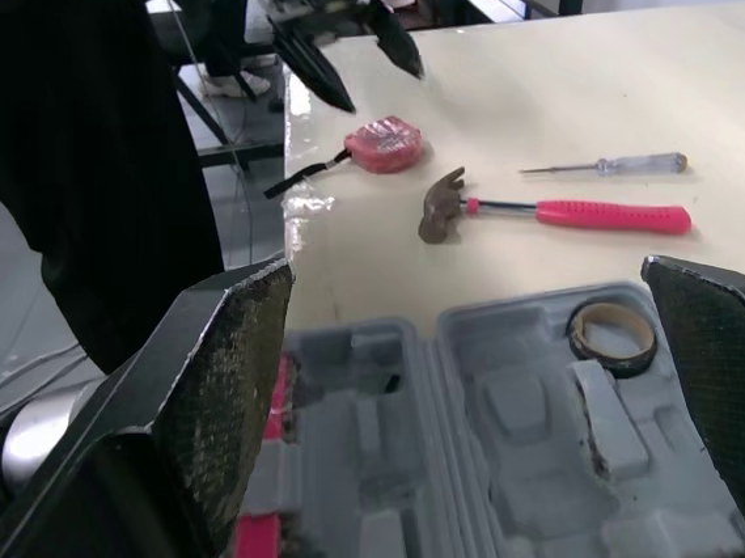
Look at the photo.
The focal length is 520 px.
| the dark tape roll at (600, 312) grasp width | 4 centimetres. |
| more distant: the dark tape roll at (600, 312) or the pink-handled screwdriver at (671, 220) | The pink-handled screwdriver. |
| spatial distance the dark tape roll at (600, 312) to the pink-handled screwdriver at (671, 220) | 10 centimetres. |
